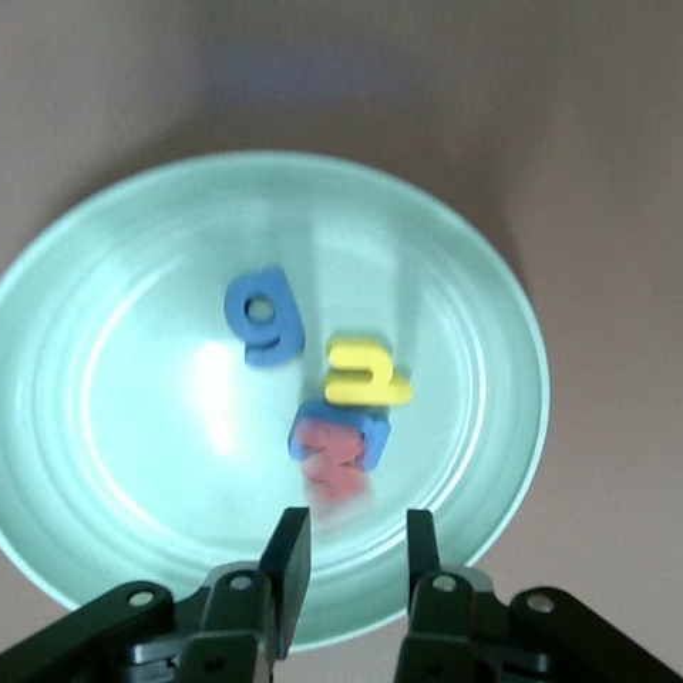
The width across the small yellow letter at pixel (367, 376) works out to 2.8 cm.
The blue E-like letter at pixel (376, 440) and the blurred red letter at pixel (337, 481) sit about 2.8 cm from each other.
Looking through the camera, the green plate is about 20.0 cm away.
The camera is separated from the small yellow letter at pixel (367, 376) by 21.1 cm.
